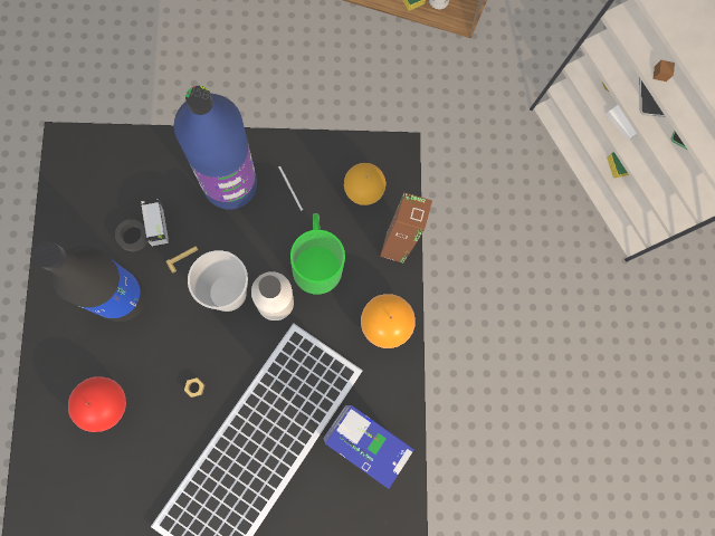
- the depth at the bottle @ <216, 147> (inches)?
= 33.5
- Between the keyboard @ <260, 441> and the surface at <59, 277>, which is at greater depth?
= keyboard @ <260, 441>
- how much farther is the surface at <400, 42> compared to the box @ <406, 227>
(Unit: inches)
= 51.1
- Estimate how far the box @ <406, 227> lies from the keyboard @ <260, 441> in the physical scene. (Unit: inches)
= 15.4
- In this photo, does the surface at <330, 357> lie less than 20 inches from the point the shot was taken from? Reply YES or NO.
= NO
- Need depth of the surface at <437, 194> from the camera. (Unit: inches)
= 82.4
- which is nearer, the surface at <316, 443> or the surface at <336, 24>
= surface at <316, 443>
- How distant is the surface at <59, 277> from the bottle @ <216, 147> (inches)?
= 9.7
